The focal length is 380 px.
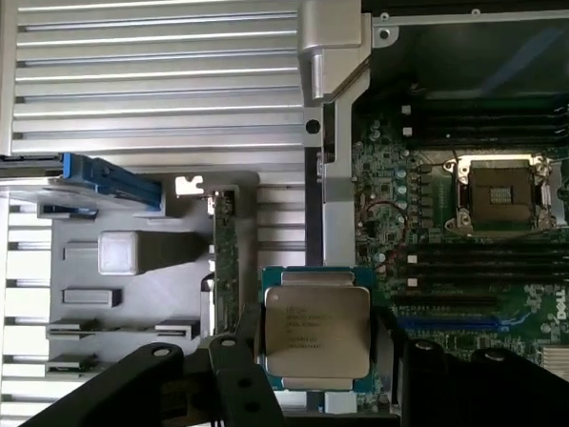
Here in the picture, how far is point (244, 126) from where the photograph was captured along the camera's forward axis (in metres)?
0.383

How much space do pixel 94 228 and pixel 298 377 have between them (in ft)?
1.061

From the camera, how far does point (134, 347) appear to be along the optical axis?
367mm

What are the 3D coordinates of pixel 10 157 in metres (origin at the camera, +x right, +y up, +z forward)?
(-0.175, 0.036, 0.239)

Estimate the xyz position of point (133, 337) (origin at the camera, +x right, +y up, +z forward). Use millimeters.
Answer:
(-147, -122, 365)

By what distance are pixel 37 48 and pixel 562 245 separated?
22.36 inches

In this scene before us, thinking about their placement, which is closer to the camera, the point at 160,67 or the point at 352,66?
the point at 352,66

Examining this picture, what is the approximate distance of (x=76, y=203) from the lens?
13.08 inches

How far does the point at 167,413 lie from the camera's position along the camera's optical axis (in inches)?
3.70

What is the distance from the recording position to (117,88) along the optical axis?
1.304 ft

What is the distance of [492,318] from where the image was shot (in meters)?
0.338

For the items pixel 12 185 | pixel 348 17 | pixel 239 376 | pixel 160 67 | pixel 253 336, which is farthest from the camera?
pixel 160 67

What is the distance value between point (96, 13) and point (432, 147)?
378mm

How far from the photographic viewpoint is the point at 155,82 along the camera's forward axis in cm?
39.4

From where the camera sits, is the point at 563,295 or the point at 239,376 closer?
the point at 239,376

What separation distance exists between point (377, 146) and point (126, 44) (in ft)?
0.939

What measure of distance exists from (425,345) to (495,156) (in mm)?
304

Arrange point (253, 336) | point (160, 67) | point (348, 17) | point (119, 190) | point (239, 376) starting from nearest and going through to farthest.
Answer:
1. point (239, 376)
2. point (253, 336)
3. point (348, 17)
4. point (119, 190)
5. point (160, 67)

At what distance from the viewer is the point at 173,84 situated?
393 millimetres

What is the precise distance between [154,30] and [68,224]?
0.733 feet

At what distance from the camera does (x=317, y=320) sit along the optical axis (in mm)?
135

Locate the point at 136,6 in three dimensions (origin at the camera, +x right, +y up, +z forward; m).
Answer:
(-0.158, 0.222, 0.401)

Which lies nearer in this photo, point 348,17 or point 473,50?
point 348,17
